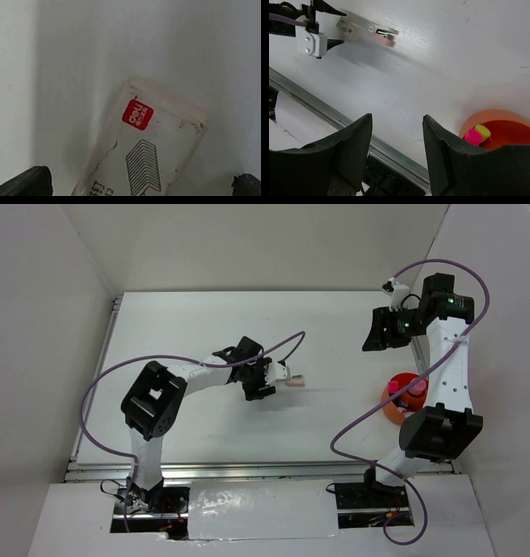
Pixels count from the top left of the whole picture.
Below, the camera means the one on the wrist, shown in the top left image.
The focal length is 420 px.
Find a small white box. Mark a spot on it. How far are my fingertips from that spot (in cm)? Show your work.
Where the fingertips would meet: pixel (139, 181), depth ≈ 14.9 cm
Small white box: pixel (137, 164), depth ≈ 14.1 cm
Forward = object depth − fingertip depth = 14.1 − 14.9 = -0.8 cm
Right of the fingertips ≈ 0.0 cm
Down from the fingertips ≈ -0.7 cm
Straight-line distance = √(forward² + right² + down²) = √((-0.8)² + 0.0² + (-0.7)²) = 1.1 cm
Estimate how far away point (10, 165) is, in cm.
16.5
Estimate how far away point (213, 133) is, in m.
0.15
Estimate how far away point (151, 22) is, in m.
0.14
